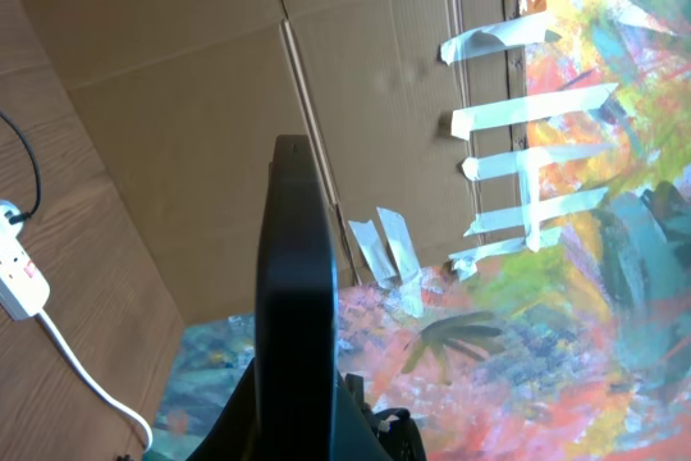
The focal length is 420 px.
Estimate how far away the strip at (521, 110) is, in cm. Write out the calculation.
Real size ≈ 34.7 cm
Edge pixels: (451, 127), (614, 88)
Apparent size = sqrt((614 - 451)^2 + (127 - 88)^2) = 168 px
Distance from the camera = focal length * real size / apparent size = 420 * 34.7 / 168 = 86.8 cm
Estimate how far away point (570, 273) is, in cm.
105.6
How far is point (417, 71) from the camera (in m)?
0.82
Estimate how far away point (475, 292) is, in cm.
107.2
